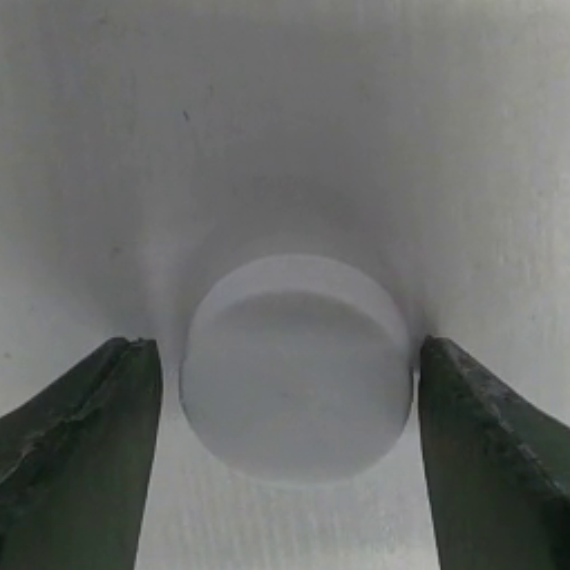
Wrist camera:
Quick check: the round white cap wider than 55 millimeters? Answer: No.
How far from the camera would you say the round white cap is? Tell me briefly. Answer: It's roughly 140 millimeters from the lens.
